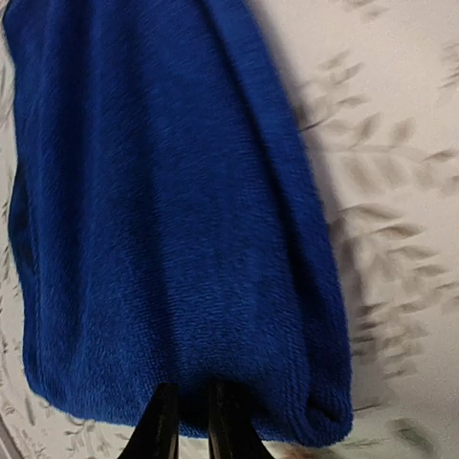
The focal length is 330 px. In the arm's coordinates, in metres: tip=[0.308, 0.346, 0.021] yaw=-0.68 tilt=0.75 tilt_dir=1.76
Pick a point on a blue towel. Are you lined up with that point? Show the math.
Blue towel: at (168, 229)
Where the gripper would land if it went straight down: (210, 381)
Gap right in the image ≈ -0.008 m
Gap up in the image ≈ 0.051 m
Image right, in the arm's axes = (cos(yaw), sin(yaw)) = (cos(-0.68), sin(-0.68)) = (0.778, -0.629)
Image up, in the arm's axes = (-sin(yaw), cos(yaw)) = (0.629, 0.778)
Move = gap right × image right + gap up × image up = -0.008 × (0.778, -0.629) + 0.051 × (0.629, 0.778) = (0.026, 0.045) m
Target = tip + move = (0.308, 0.346) + (0.026, 0.045) = (0.334, 0.391) m
Length of the move = √(0.026² + 0.045²) = 0.052 m
Lined up (within 0.02 m)? 0.052 ≥ 0.02, so no
